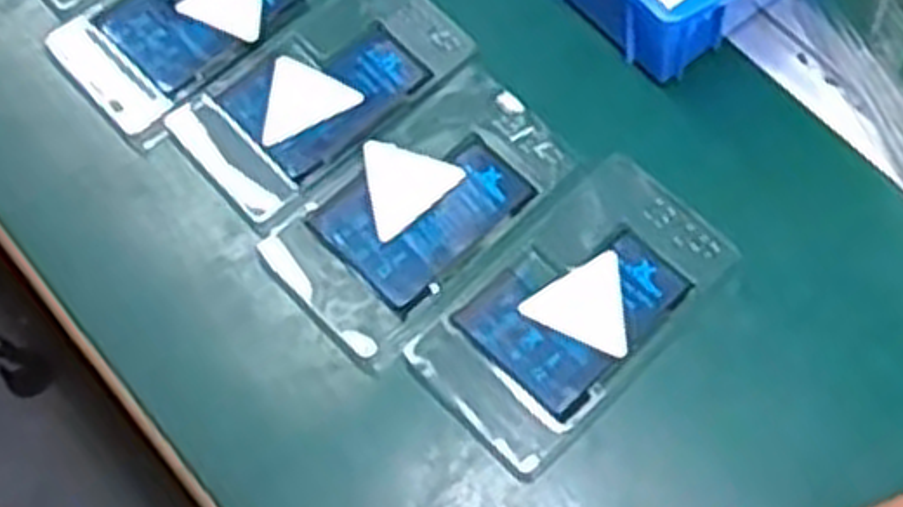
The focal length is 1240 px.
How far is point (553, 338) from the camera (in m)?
0.500
